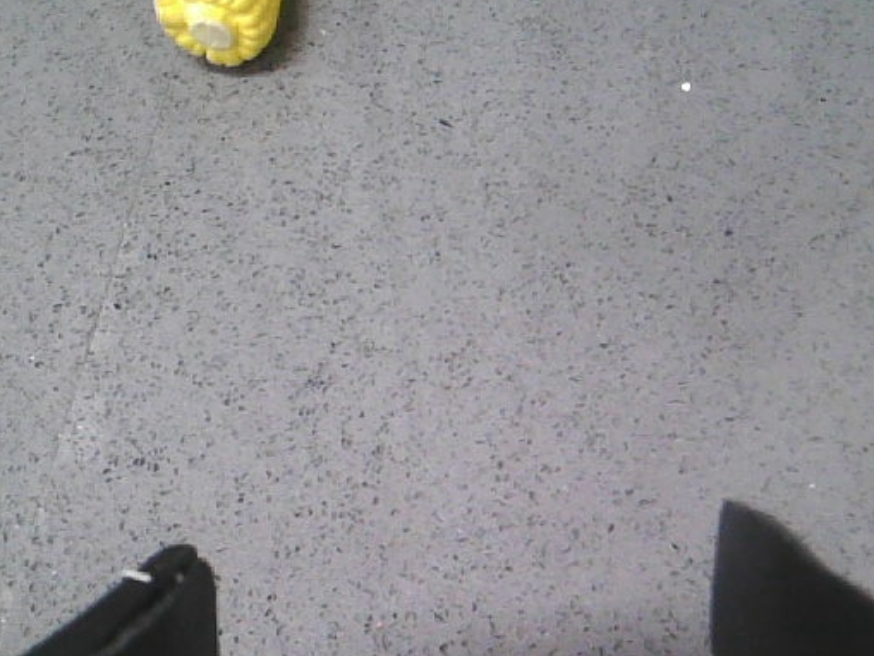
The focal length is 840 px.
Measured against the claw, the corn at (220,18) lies left.
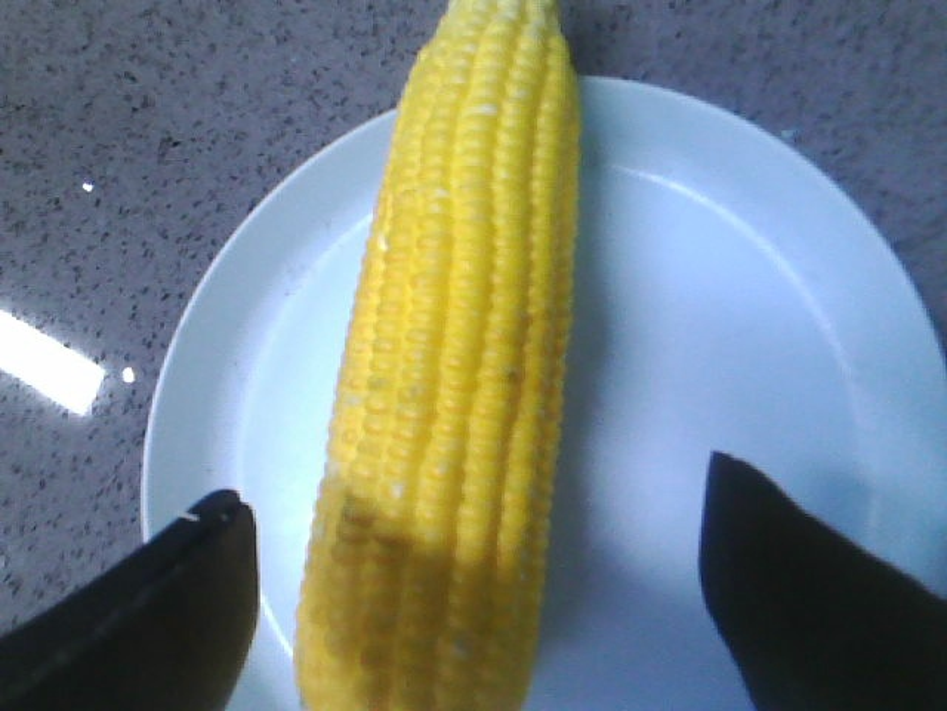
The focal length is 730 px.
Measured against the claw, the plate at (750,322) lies right.
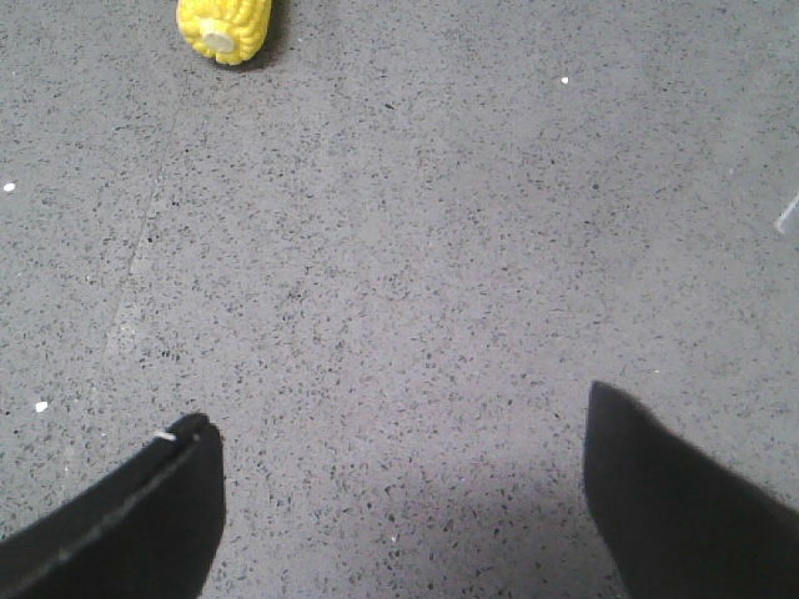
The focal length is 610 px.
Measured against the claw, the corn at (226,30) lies left.
